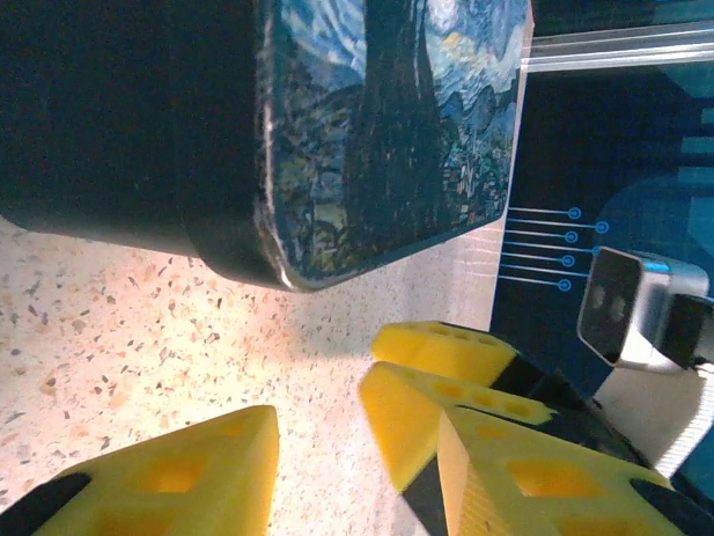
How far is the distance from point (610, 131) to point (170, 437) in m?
0.768

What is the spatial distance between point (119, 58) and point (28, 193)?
0.126ft

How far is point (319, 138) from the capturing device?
0.062 meters

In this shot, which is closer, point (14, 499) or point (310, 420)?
point (14, 499)

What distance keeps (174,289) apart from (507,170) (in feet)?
0.445

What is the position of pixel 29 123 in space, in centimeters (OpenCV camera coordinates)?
(-5.4, -2.4, 7.3)

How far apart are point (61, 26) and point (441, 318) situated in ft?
1.241

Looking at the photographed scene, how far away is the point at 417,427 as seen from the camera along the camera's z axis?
144mm

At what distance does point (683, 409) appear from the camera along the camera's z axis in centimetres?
15.4

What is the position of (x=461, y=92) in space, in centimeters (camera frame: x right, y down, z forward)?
(2.7, -4.6, 11.8)

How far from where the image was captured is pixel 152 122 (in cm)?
6.0

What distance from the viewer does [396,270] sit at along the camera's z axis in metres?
0.297

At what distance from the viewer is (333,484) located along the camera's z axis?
25.2 centimetres

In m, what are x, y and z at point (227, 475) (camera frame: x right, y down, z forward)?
(-0.018, 0.029, 0.063)

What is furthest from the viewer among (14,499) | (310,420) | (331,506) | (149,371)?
(331,506)

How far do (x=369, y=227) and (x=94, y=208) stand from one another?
46 mm

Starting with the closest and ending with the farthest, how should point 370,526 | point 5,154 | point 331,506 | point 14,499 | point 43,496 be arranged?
point 43,496 → point 5,154 → point 14,499 → point 331,506 → point 370,526

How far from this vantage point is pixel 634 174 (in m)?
0.656

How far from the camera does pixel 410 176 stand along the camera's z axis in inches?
3.63

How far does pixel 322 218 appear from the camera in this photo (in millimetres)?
65

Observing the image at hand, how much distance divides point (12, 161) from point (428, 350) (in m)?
0.168

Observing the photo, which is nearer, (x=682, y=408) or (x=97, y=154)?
(x=97, y=154)

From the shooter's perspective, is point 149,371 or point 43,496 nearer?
point 43,496
